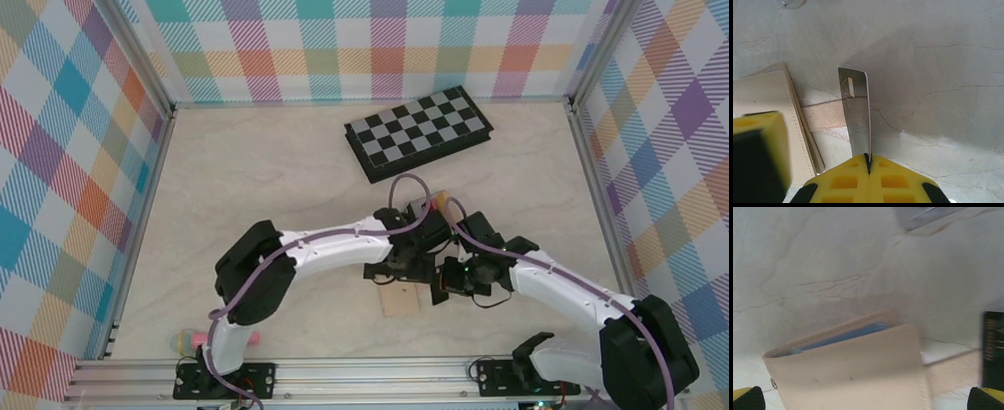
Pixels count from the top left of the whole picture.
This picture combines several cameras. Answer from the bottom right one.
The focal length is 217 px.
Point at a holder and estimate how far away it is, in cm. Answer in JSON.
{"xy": [856, 389], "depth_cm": 11.5}
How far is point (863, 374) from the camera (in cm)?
11.2
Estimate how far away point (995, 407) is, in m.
0.07
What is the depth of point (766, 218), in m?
0.10
